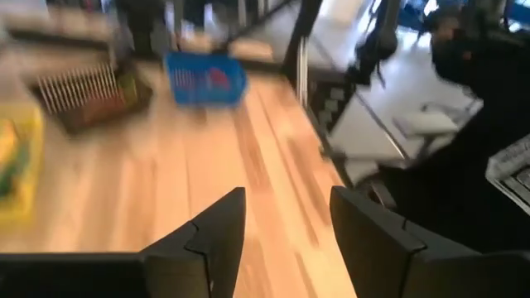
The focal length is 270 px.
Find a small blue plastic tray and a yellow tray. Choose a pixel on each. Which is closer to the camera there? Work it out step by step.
Small blue plastic tray: at (207, 75), depth ≈ 59.8 cm
Yellow tray: at (17, 206), depth ≈ 27.5 cm
Comparison: 27.5 < 59.8
Closer to the camera: yellow tray
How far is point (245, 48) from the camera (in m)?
0.776
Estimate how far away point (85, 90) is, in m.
0.456
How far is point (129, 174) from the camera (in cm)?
38.5
